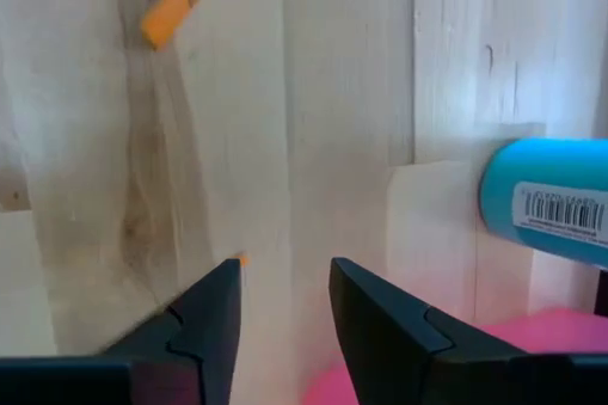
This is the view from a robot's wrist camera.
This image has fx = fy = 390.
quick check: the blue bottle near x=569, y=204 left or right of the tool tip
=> Right
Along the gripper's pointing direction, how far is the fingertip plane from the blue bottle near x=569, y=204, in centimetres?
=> About 3.5 cm
